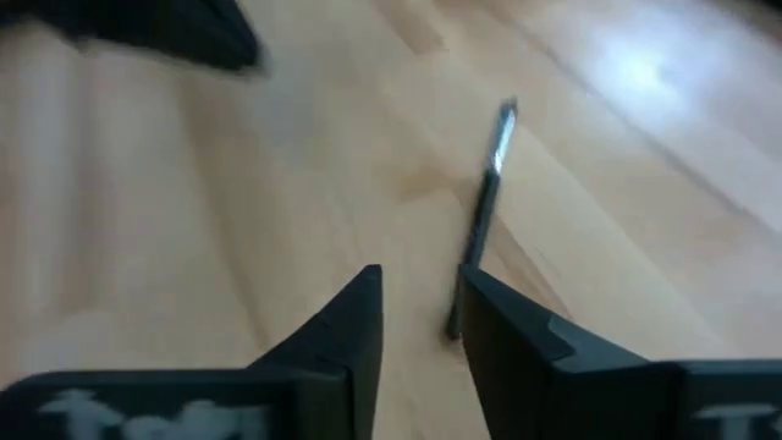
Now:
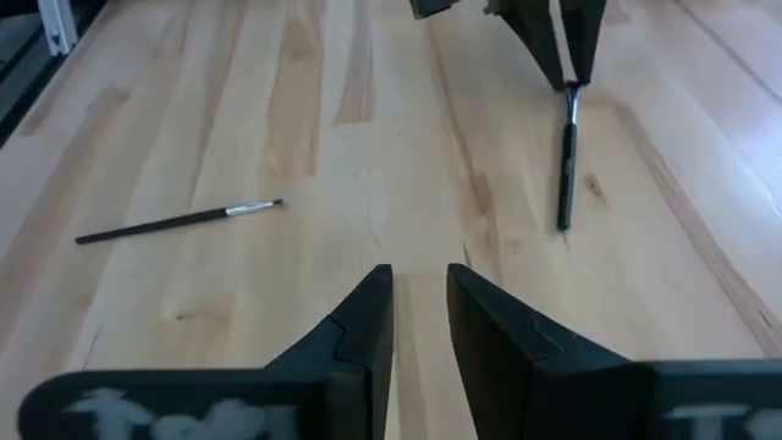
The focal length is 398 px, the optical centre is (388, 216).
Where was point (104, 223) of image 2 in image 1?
out of view
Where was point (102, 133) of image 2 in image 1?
out of view
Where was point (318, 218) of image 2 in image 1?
out of view
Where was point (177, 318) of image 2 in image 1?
out of view
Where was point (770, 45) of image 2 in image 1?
[598, 54]
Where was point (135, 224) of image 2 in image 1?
out of view
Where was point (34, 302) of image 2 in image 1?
out of view
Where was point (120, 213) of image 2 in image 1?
out of view
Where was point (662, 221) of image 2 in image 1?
hidden
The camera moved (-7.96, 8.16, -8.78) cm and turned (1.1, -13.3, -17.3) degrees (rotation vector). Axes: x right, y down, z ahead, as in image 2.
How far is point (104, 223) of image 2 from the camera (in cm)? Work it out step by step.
In image 1: out of view, so can't triangulate
Estimated depth: about 26.9 cm
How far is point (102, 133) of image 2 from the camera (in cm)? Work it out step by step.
In image 1: out of view, so can't triangulate
Estimated depth: about 32.7 cm
